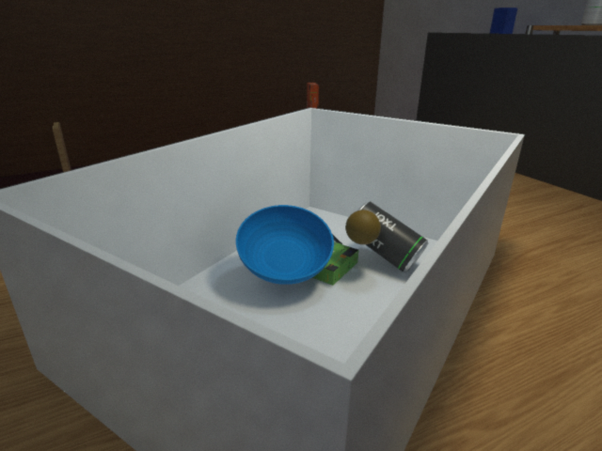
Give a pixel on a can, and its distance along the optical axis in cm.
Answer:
(396, 240), 64.2 cm

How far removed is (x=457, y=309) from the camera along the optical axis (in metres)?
0.47

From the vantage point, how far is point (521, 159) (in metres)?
1.14

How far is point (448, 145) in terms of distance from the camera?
703 millimetres

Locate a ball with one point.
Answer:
[363, 226]

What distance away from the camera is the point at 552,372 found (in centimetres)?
48.4

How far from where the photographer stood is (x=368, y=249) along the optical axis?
0.74 meters

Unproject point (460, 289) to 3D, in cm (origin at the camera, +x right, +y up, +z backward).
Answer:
(17.6, -7.1, -44.7)

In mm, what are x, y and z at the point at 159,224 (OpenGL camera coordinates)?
(-199, 2, -570)

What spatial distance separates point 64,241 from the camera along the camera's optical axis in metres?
0.31

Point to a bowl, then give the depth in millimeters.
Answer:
(284, 243), 670 millimeters

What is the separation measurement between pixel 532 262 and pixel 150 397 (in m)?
0.66

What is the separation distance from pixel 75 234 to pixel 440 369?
0.46 meters

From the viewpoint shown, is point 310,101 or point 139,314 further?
point 310,101

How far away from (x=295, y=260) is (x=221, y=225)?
5.60 inches

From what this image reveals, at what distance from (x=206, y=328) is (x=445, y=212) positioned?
1.999 feet

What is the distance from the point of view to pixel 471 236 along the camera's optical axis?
1.358ft

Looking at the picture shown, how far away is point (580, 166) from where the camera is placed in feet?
3.30

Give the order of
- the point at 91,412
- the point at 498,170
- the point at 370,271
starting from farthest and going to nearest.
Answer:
1. the point at 370,271
2. the point at 498,170
3. the point at 91,412

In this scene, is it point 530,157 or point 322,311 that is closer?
point 322,311
